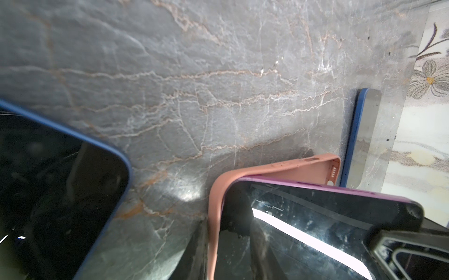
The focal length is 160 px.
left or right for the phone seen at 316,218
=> right
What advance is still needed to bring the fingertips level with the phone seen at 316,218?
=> 0.3 inches
